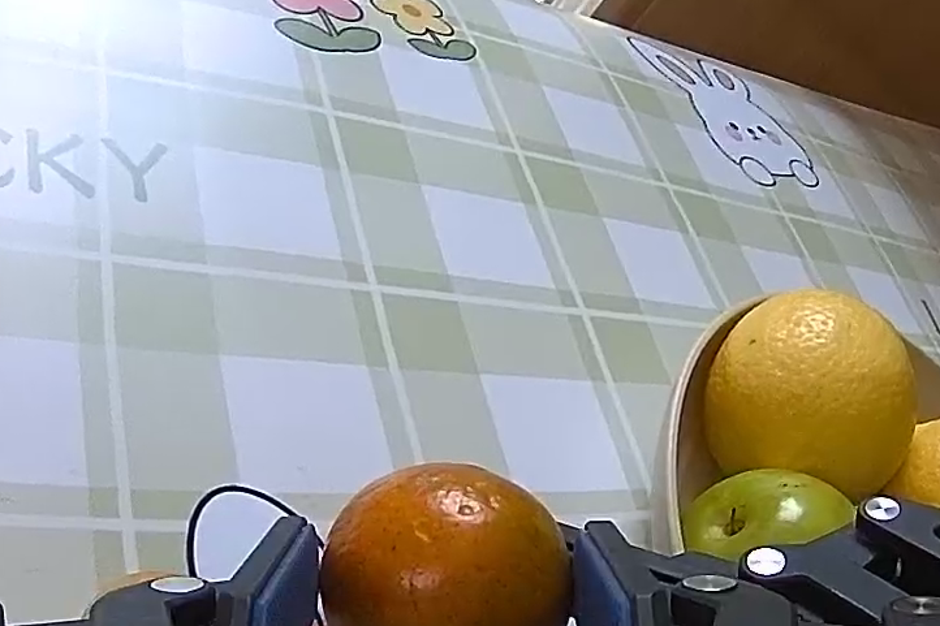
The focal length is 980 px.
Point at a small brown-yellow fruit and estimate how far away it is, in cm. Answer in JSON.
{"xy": [444, 574], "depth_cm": 13.8}
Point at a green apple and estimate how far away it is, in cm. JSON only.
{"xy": [770, 504], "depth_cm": 19.4}
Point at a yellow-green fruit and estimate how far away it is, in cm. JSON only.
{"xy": [813, 387], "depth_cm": 21.4}
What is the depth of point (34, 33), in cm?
22.7
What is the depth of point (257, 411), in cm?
19.4
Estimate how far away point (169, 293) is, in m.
0.20
